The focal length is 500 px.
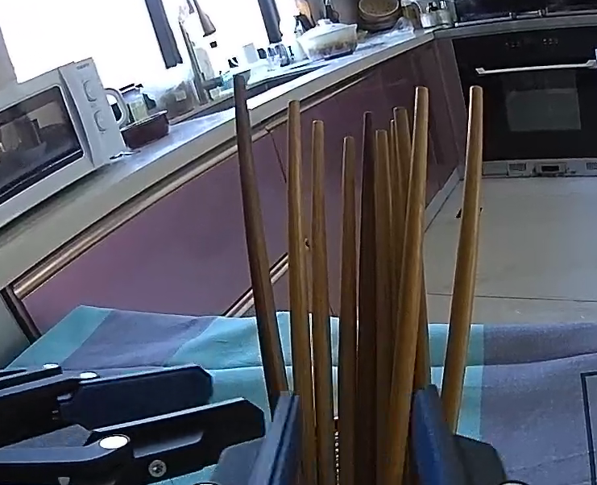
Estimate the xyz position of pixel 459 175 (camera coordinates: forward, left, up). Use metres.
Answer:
(2.409, -0.811, 0.351)

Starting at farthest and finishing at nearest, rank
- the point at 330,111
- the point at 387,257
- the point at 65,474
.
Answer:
the point at 330,111 → the point at 387,257 → the point at 65,474

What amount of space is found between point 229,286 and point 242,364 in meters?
0.708

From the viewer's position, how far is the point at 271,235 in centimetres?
119.7

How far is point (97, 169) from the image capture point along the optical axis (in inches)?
41.54

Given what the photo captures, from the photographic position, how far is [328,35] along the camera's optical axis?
1961mm

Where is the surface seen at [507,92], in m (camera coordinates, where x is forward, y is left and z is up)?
(2.101, -0.956, 0.724)

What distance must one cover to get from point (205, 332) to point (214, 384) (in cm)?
8.2

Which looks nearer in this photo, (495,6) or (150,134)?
(150,134)

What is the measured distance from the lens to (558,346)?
0.277 meters

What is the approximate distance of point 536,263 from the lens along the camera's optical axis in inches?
63.35

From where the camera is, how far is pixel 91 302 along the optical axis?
2.571 feet

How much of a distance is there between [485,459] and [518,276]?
1667 mm

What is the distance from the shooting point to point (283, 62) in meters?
2.180

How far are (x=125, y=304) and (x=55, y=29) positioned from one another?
3.597 ft

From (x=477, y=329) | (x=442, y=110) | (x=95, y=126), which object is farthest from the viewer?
(x=442, y=110)

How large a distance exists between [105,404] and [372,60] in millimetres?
1656

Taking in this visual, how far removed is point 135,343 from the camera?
469 millimetres

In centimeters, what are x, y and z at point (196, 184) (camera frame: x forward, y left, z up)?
(99.5, 21.0, 12.0)

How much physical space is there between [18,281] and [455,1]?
236.8cm

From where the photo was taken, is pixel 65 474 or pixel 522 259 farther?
pixel 522 259

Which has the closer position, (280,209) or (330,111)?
(280,209)

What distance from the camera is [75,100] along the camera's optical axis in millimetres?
926
